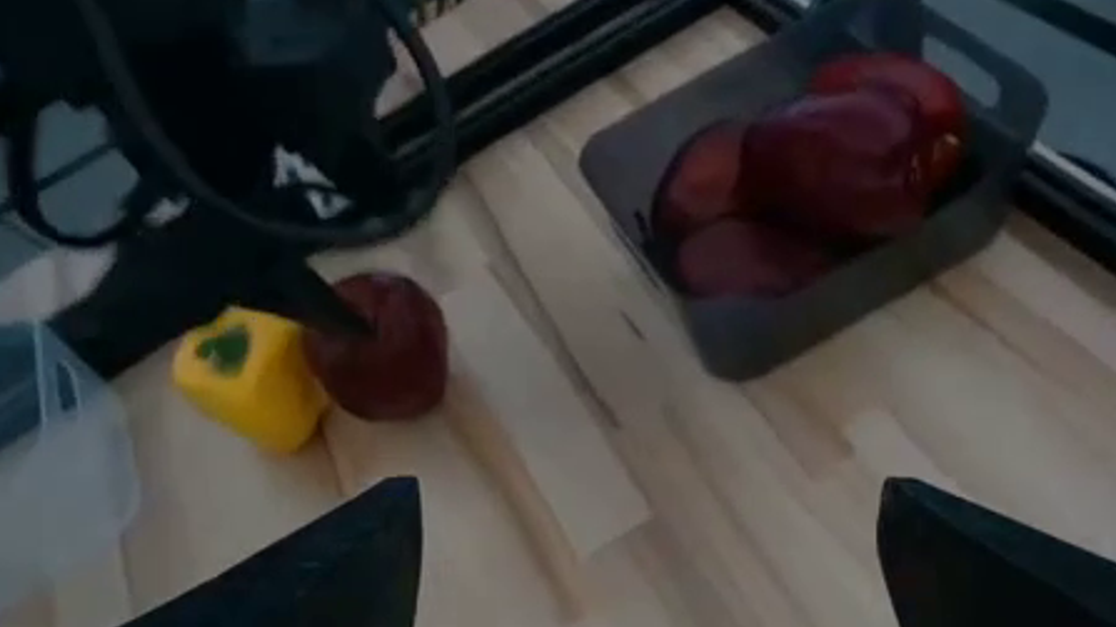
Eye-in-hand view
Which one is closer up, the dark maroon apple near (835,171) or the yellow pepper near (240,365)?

The dark maroon apple.

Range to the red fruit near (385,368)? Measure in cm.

Roughly 40.7cm.

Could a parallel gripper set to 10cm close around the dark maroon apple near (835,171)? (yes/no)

Yes.

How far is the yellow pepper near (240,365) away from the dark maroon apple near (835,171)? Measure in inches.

Roughly 12.3in.

